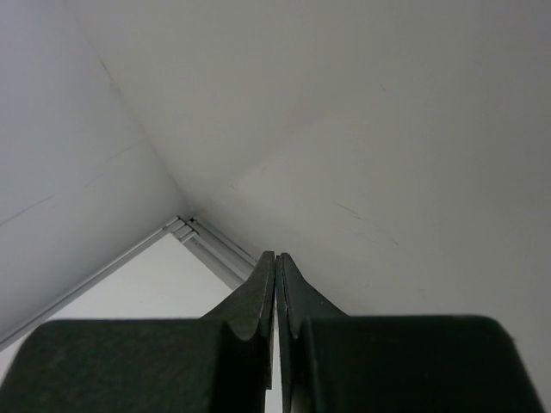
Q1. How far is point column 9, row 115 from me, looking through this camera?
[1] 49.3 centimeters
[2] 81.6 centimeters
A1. 1

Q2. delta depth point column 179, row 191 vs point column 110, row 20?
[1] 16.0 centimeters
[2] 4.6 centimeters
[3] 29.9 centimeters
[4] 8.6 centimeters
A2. 3

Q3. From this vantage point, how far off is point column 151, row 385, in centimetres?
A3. 3.0 centimeters.

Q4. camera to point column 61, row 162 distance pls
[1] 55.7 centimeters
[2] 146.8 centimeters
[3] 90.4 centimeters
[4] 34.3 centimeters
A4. 1

